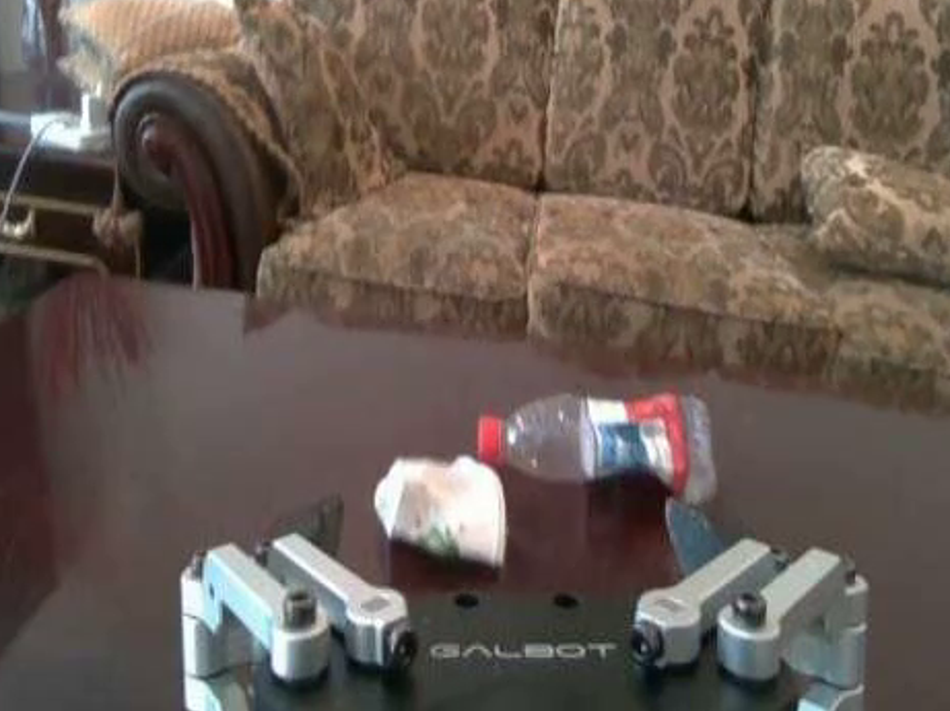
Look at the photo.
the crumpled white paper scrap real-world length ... 10.7 cm
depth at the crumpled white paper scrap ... 53.6 cm
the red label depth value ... 63.3 cm
